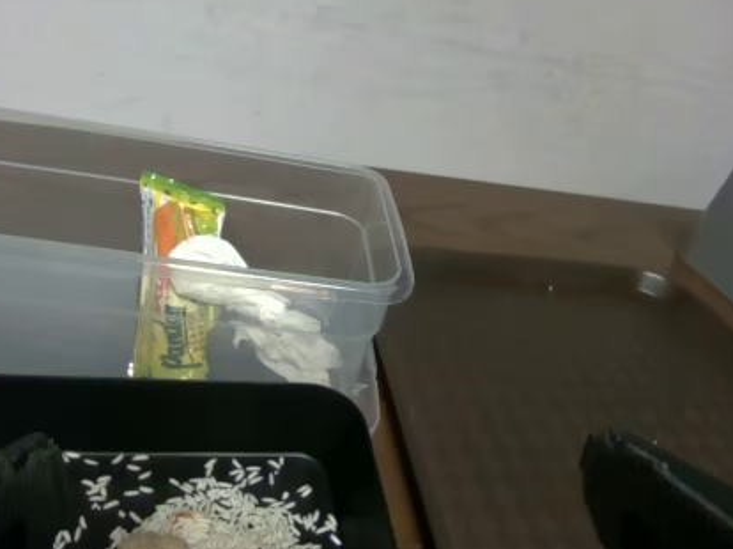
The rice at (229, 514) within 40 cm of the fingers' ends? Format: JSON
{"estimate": true}

